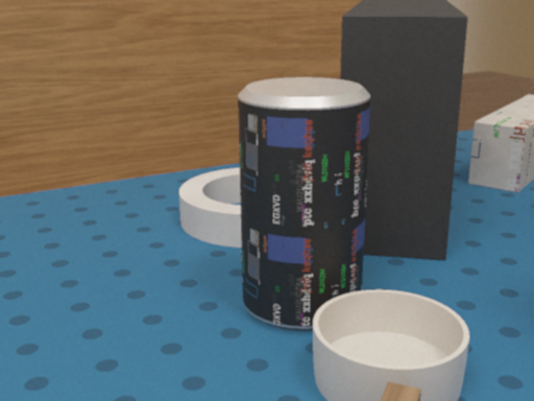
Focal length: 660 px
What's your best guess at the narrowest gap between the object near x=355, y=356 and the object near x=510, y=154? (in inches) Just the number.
10.5

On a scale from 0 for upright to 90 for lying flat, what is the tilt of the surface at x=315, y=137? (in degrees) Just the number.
0

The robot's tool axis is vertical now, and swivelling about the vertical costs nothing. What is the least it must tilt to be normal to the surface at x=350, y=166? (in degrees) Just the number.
90

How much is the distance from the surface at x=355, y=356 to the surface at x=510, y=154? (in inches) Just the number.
11.9

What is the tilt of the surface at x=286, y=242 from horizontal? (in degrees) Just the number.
90

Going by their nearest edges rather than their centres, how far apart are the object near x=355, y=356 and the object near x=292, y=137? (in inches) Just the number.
0.5

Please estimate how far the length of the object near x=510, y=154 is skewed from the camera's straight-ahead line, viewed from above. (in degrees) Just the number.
37

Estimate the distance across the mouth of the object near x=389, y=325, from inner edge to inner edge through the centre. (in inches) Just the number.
2.5

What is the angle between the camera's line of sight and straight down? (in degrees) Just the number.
71

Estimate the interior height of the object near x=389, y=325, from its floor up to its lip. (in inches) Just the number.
0.9

